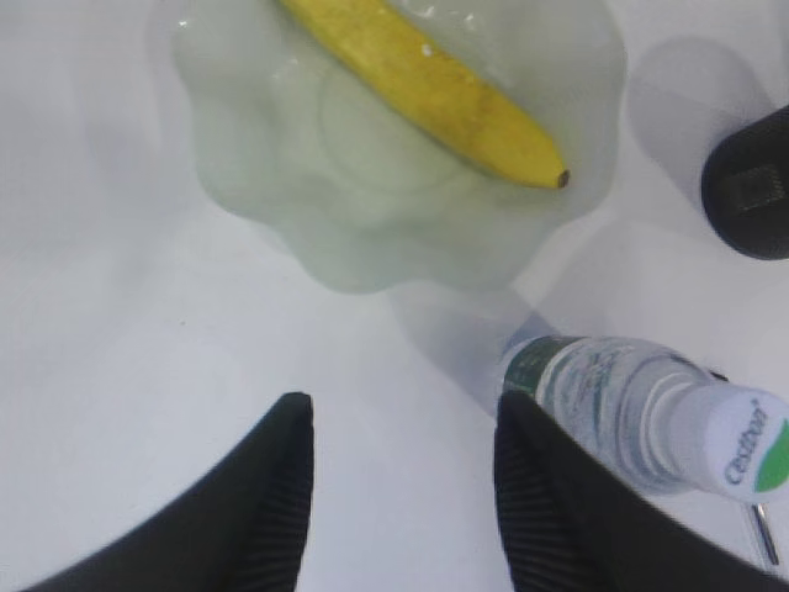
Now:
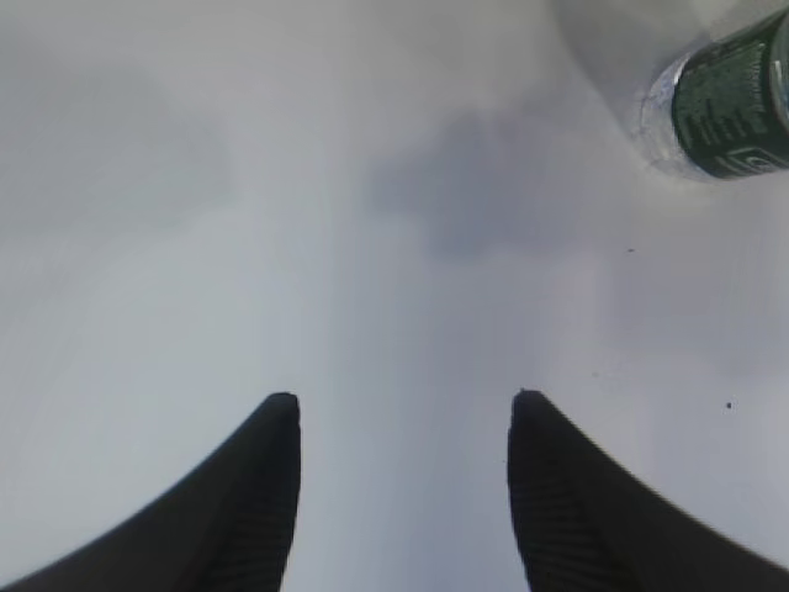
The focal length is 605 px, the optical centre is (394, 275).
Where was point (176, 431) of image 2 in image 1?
out of view
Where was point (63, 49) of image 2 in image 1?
out of view
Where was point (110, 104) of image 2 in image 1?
[40, 489]
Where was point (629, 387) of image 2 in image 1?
out of view
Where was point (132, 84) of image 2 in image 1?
[55, 469]
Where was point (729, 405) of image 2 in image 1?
out of view
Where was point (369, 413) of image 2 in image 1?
out of view
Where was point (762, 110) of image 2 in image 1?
hidden
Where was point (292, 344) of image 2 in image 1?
out of view
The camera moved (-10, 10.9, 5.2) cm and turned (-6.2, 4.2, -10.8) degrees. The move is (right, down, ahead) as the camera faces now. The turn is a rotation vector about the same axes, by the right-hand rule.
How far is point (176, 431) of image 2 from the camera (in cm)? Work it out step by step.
Same point in image 1: out of view, so can't triangulate
Depth ≈ 26.3 cm
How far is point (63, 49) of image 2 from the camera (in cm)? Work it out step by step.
Same point in image 1: out of view, so can't triangulate
Depth ≈ 25.0 cm
